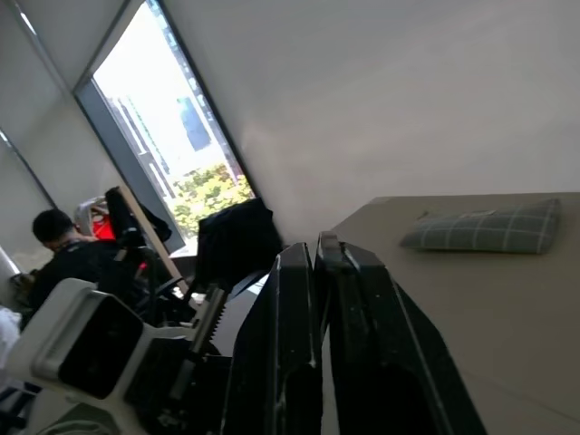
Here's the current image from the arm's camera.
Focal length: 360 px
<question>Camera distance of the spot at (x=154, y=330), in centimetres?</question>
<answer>18.2 centimetres.</answer>
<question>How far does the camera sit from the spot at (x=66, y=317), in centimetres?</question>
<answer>15.5 centimetres.</answer>
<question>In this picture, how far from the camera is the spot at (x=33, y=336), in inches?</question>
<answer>5.9 inches.</answer>
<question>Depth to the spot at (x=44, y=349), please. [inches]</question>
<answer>5.8 inches.</answer>
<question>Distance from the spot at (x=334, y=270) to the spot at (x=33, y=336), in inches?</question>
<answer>5.8 inches.</answer>
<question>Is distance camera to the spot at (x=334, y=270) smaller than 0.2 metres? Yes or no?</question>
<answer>Yes.</answer>
